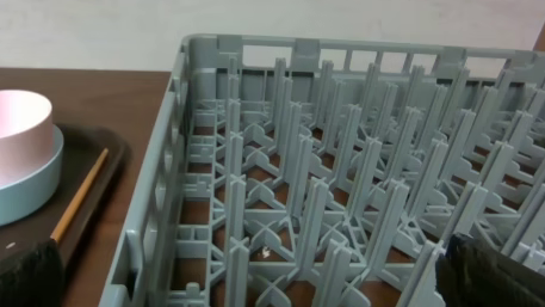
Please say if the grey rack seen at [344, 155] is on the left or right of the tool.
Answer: right
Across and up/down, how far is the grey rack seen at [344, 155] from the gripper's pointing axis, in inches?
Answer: 3.6 to the right, 4.0 down
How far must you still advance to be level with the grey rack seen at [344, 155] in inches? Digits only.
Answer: 9.7
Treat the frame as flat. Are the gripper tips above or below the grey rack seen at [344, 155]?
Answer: below
